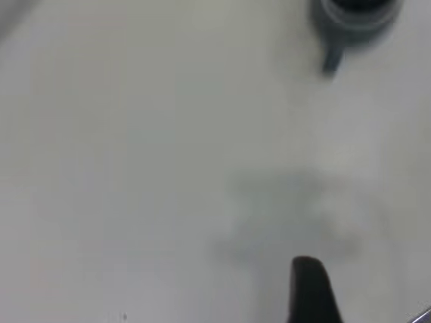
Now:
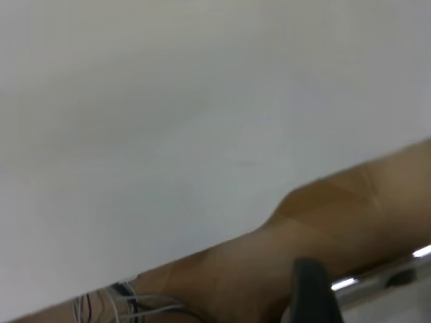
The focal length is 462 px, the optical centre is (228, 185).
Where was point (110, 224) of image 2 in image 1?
out of view
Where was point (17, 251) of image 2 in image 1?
out of view
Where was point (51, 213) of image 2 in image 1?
out of view
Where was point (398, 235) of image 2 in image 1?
out of view
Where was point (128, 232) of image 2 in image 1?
out of view
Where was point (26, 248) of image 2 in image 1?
out of view
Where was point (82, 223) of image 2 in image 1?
out of view
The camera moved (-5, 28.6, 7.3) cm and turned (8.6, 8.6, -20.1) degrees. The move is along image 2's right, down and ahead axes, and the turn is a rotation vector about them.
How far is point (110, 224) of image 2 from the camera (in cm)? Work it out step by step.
Match in image 1: out of view, so can't triangulate
Depth ≈ 43.1 cm
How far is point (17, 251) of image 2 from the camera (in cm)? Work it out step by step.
Match in image 1: out of view, so can't triangulate
Depth ≈ 42.6 cm
